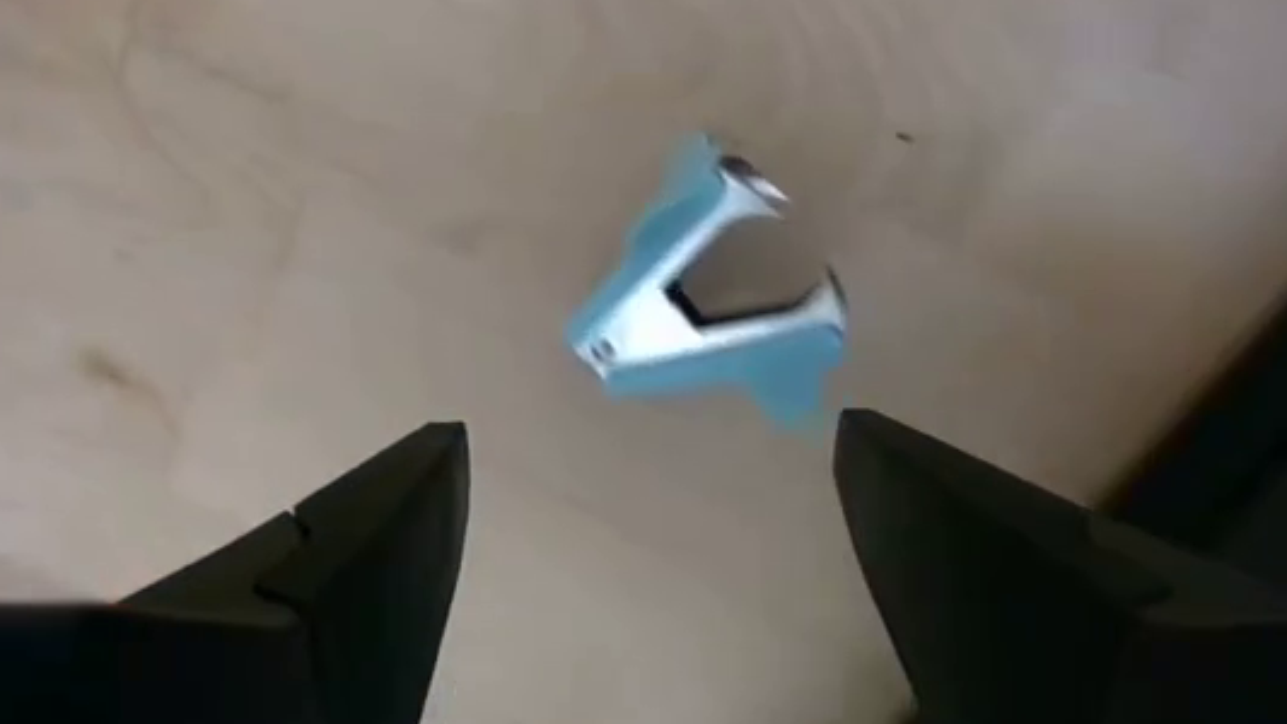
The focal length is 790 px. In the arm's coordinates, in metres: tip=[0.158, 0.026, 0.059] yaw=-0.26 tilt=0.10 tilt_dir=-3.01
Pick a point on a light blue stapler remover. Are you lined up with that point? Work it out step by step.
Light blue stapler remover: pixel (660, 351)
Going straight down, the gripper lands at: (654, 311)
Offset right in the image ~ 0.001 m
Offset up in the image ~ -0.009 m
Image right, in the arm's axes = (cos(yaw), sin(yaw)) = (cos(-0.26), sin(-0.26)) = (0.966, -0.257)
Image up, in the arm's axes = (-sin(yaw), cos(yaw)) = (0.257, 0.966)
Move = offset right * image right + offset up * image up = 0.001 * (0.966, -0.257) + (-0.009) * (0.257, 0.966) = (-0.001, -0.009) m
Target = tip + move = (0.158, 0.026) + (-0.001, -0.009) = (0.157, 0.017) m
Distance to move = sqrt((-0.001)**2 + (-0.009)**2) = 0.009 m
Lined up (within 0.02 m)? 0.009 < 0.02, so yes
